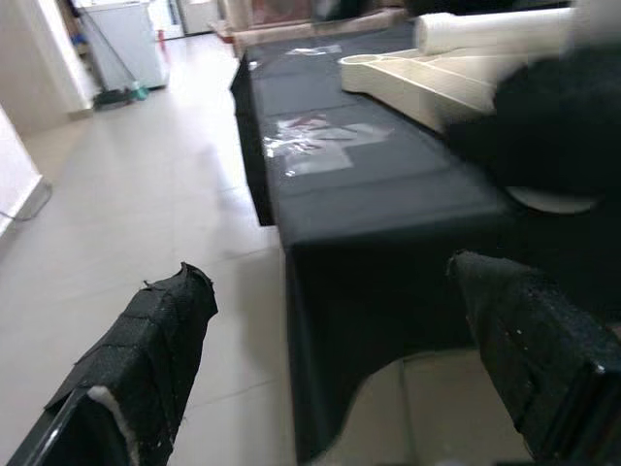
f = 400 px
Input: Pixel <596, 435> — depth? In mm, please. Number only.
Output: 63
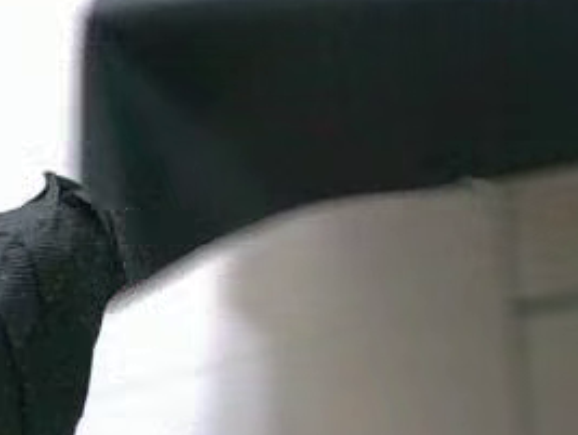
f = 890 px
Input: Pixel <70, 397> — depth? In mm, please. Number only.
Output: 92
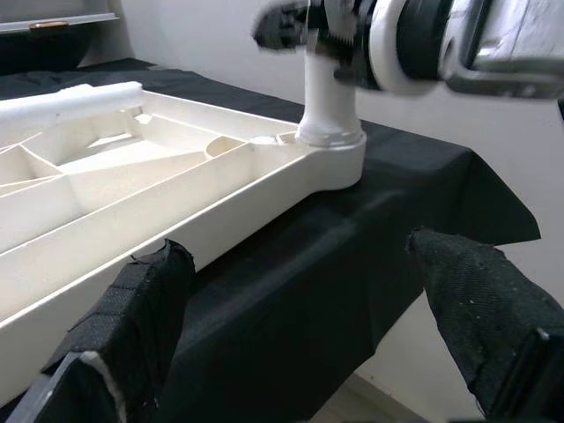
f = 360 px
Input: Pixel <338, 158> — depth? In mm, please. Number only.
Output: 288
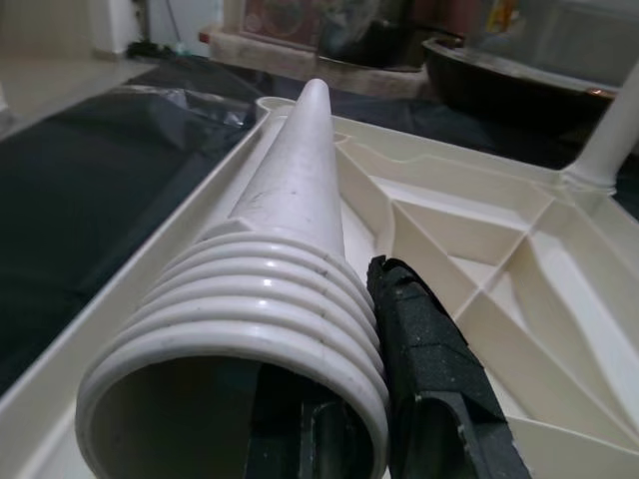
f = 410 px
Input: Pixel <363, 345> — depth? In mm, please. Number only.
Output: 64
